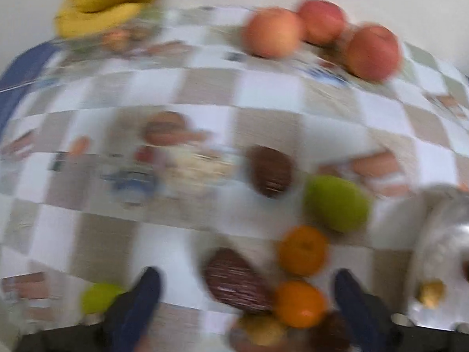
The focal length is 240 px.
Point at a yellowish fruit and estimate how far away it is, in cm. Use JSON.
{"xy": [261, 331], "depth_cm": 15.1}
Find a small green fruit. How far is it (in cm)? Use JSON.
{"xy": [100, 297], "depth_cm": 13.8}
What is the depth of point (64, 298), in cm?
16.5
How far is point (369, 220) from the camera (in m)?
0.20
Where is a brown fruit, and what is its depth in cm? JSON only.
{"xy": [237, 280], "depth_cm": 15.1}
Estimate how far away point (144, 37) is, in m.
0.28
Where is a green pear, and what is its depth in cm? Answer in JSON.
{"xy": [335, 203], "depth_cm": 16.7}
